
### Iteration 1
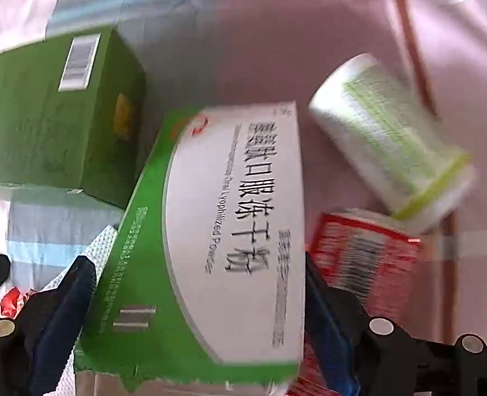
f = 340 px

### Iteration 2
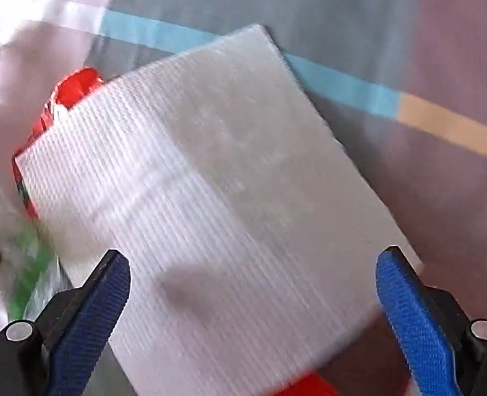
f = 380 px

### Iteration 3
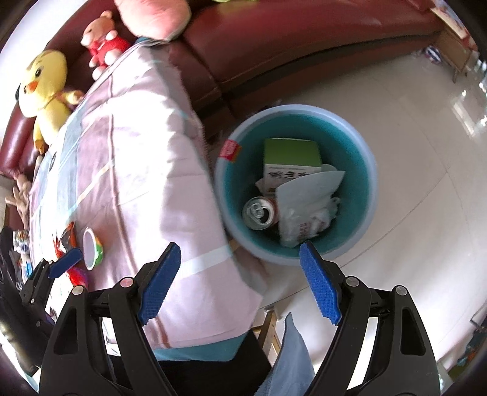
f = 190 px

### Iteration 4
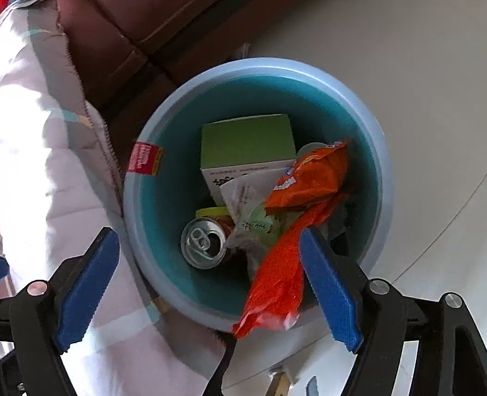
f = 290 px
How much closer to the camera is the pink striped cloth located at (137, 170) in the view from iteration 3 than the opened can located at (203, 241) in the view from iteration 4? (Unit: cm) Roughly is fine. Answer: 6cm
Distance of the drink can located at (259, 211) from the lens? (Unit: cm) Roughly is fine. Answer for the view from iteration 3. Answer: 30cm
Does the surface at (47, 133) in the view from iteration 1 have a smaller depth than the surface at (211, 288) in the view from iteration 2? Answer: no
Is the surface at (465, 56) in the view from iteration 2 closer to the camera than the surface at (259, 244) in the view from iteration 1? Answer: no
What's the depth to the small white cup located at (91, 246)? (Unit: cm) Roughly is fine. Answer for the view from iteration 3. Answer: 21cm
